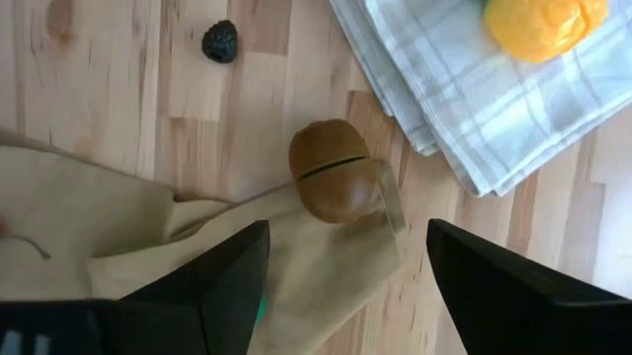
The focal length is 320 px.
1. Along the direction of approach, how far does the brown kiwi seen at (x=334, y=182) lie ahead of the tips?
About 7.7 cm
